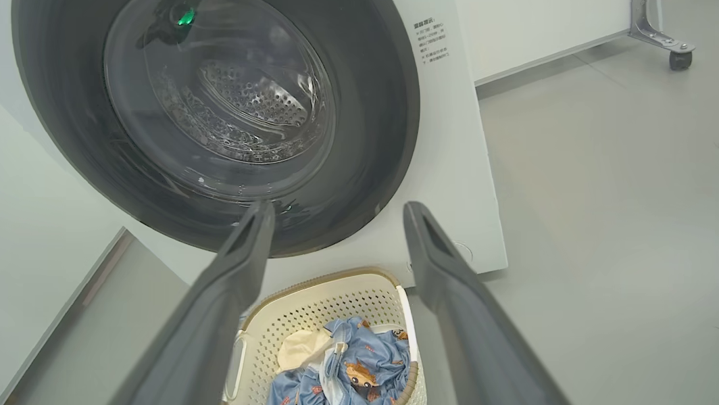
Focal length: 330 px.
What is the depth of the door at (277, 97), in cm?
38.4
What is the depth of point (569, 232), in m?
0.575
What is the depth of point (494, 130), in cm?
88.4
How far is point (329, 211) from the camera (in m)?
0.452
